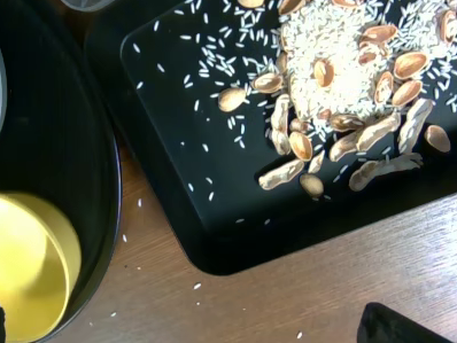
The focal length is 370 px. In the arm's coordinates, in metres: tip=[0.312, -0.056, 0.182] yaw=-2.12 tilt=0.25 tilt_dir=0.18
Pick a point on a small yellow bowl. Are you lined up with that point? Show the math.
Small yellow bowl: pixel (15, 235)
Spot straight below the gripper: (223, 169)
Offset right in the picture ≈ -0.175 m
Offset up in the picture ≈ -0.065 m
Picture right, in the arm's axes = (cos(yaw), sin(yaw)) = (cos(-2.12), sin(-2.12)) = (-0.522, -0.853)
Picture up, in the arm's axes = (-sin(yaw), cos(yaw)) = (0.853, -0.522)
Move = offset right * picture right + offset up * picture up = -0.175 * (-0.522, -0.853) + (-0.065) * (0.853, -0.522) = (0.036, 0.183) m
Target = tip + move = (0.312, -0.056) + (0.036, 0.183) = (0.348, 0.127) m
Distance to move = sqrt(0.036^2 + 0.183^2) = 0.187 m
Lined up (within 0.02 m)? 0.187 >= 0.02, so no
